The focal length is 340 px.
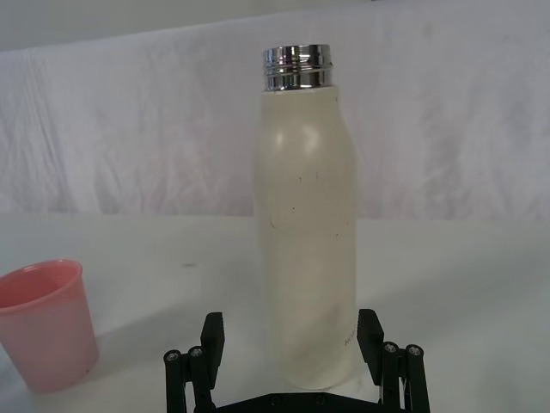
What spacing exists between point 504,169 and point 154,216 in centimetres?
59.5

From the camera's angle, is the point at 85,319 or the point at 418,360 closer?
the point at 418,360

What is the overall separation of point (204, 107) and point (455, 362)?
0.520 metres

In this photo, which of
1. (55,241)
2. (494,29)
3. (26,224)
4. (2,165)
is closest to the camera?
(494,29)

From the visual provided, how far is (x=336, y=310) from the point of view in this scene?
21.3 centimetres

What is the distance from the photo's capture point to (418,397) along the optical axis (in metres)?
0.130

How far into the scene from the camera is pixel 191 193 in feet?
2.147

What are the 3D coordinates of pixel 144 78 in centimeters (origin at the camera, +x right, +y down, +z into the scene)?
(-24.0, -23.7, 59.9)

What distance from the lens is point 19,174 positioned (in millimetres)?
744

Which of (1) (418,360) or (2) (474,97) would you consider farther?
(2) (474,97)

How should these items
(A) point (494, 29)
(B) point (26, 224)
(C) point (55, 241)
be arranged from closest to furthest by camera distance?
(A) point (494, 29)
(C) point (55, 241)
(B) point (26, 224)

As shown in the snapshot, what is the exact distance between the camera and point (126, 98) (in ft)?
2.035

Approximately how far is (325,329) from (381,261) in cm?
22.1

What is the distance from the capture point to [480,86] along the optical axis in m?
0.477

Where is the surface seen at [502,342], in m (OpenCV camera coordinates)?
(0.182, 0.106, 0.274)

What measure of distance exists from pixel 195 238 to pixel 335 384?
33.5cm

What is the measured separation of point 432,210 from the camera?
21.73 inches

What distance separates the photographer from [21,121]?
0.695 metres

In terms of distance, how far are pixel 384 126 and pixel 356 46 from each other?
0.126 m

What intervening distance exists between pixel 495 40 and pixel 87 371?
23.88 inches

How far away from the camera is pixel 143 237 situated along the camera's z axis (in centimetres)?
54.4

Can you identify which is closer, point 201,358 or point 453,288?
point 201,358

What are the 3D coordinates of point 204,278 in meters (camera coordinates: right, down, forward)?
(-0.090, 0.080, 0.406)
